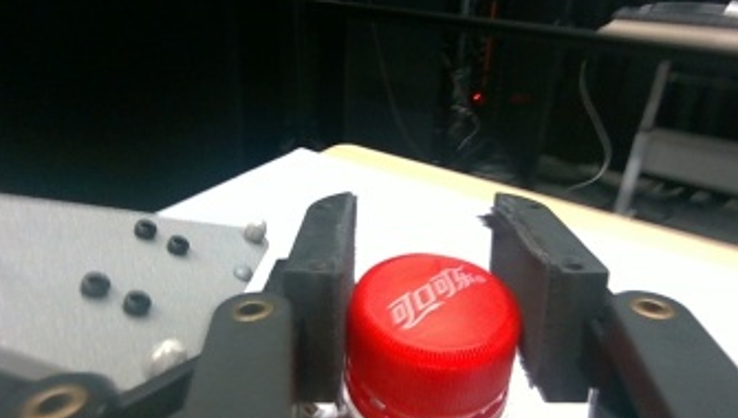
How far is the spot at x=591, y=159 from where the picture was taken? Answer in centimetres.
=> 198.6 cm
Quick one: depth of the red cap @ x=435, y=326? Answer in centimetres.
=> 9.1 cm
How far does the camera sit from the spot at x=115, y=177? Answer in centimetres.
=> 111.5 cm
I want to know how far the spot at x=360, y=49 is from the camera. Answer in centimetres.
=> 147.7 cm
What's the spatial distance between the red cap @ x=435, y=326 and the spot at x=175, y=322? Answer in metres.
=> 0.047 m
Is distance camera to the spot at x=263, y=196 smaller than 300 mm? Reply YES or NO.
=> NO
